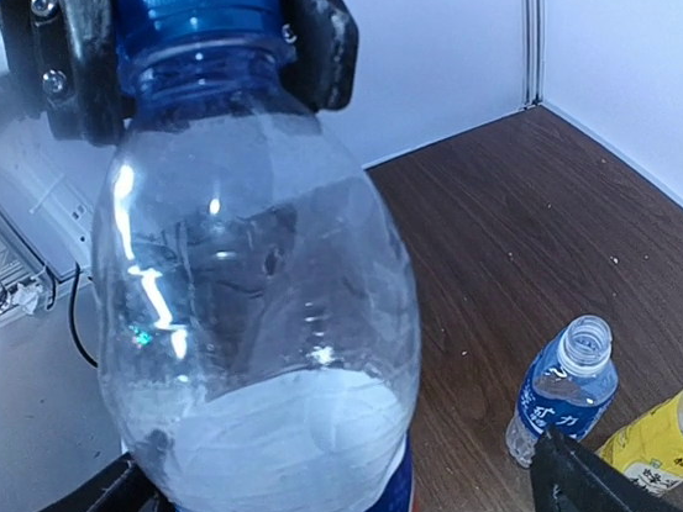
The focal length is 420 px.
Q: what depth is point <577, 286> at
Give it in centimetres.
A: 44.6
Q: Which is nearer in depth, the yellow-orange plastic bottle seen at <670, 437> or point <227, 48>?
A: point <227, 48>
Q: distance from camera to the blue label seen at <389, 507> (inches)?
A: 2.9
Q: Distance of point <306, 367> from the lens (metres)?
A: 0.061
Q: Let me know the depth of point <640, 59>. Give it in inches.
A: 18.5
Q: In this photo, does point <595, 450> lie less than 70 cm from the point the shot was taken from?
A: Yes
